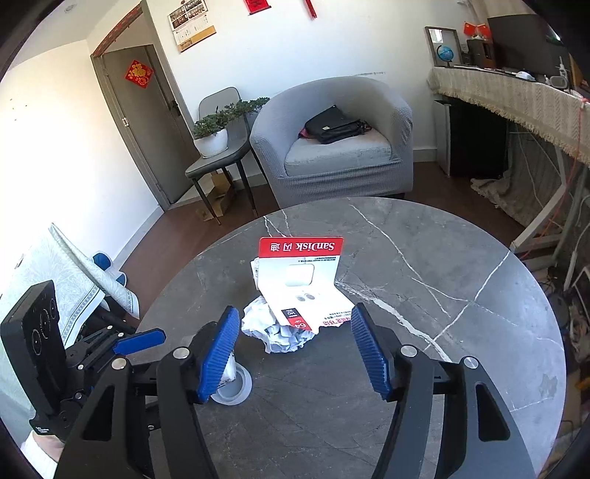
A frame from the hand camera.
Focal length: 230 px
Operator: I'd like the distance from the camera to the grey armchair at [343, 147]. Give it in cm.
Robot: About 90.6 centimeters from the camera.
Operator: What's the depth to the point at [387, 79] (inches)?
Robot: Roughly 40.8 inches.
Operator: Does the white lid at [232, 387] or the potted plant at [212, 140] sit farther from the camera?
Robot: The potted plant is deeper.
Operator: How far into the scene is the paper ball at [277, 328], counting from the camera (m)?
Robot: That's 0.156 meters.
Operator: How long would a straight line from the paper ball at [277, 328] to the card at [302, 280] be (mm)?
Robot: Somewhere around 60 millimeters.
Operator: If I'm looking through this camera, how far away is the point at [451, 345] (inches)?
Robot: Approximately 5.3 inches.
